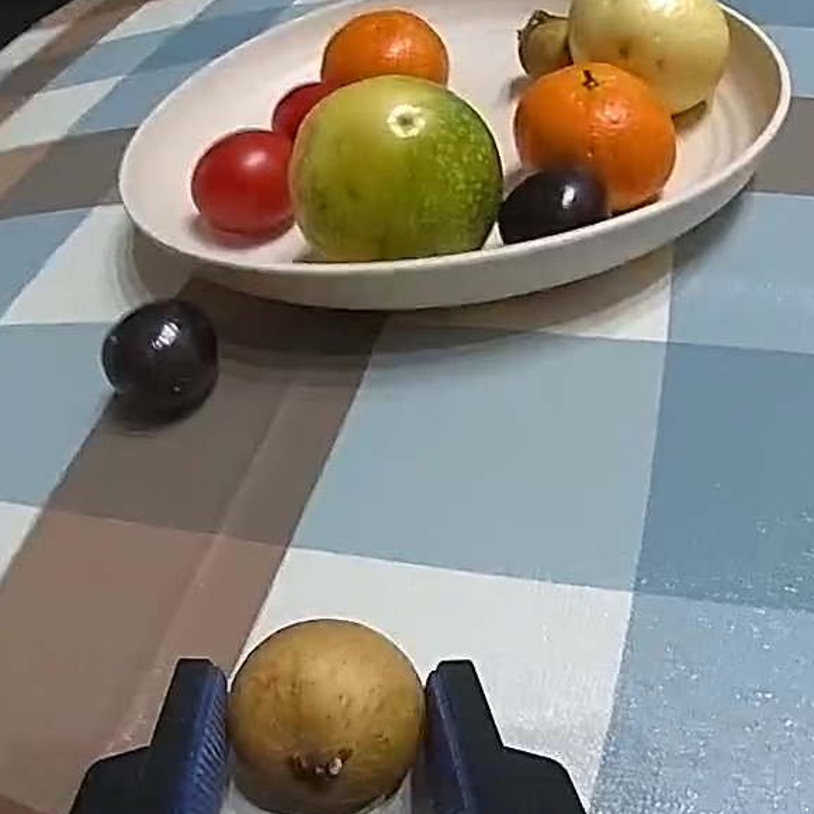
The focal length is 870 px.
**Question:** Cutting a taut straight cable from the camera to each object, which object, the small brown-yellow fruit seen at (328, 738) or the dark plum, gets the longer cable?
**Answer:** the dark plum

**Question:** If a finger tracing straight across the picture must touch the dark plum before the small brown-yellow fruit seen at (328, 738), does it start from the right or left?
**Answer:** left

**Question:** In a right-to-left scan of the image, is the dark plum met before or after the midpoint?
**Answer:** after

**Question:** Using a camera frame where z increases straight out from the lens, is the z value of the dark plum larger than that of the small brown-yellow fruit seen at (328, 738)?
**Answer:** yes

